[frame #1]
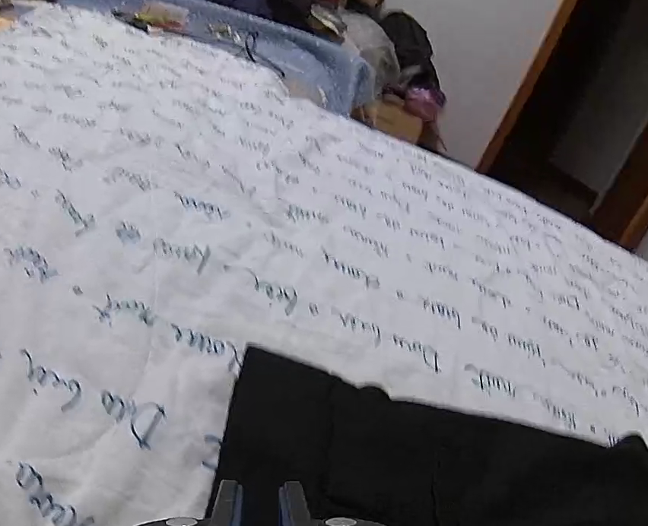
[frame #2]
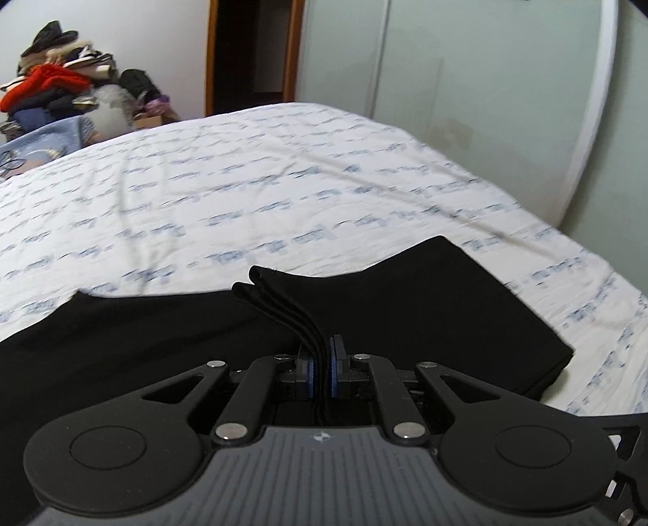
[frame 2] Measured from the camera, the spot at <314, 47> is 1.23 m away.
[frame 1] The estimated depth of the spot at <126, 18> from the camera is 1.09 m.
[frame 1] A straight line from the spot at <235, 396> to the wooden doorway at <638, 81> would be 4.19 m long.
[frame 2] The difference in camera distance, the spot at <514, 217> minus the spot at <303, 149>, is -0.10 m.
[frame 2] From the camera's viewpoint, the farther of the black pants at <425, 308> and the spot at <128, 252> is the spot at <128, 252>.
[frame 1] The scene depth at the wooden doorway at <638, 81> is 3.47 m.
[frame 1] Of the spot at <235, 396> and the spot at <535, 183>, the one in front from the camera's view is the spot at <235, 396>.
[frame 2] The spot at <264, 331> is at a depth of 0.19 m.
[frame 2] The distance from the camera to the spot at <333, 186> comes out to 0.37 m.
